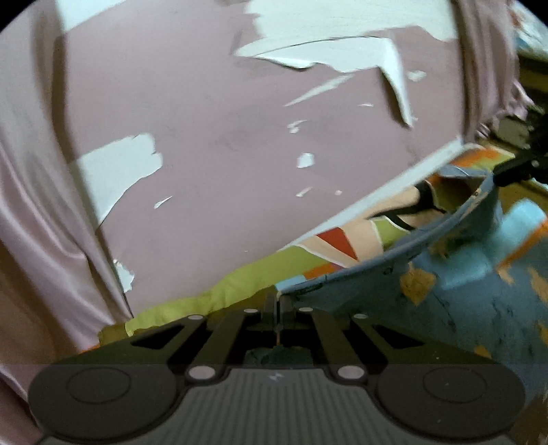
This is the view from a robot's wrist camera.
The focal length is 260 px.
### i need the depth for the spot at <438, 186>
42.1 centimetres

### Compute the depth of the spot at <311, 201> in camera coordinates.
41.8 centimetres

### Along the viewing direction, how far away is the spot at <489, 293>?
23.4 centimetres

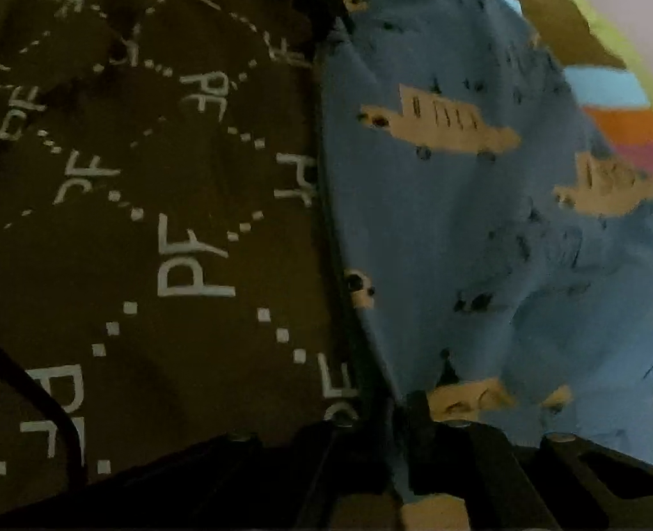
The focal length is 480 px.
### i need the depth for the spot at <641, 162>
28.8 centimetres

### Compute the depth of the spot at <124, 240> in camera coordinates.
15.3 centimetres

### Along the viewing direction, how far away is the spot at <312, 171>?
21.1 centimetres

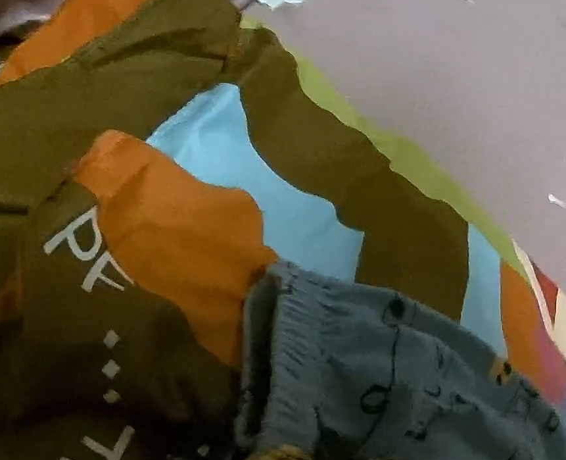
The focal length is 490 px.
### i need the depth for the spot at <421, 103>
37.1 centimetres

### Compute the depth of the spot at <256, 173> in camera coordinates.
23.1 centimetres

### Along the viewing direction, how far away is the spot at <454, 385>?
17.1 centimetres

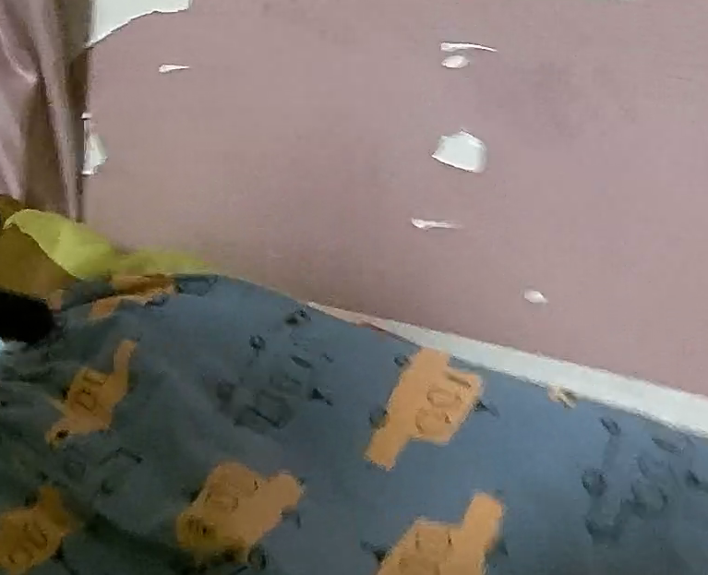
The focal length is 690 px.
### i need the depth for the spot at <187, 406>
34.2 centimetres

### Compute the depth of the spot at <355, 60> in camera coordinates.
38.6 centimetres

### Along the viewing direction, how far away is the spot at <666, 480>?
29.6 centimetres

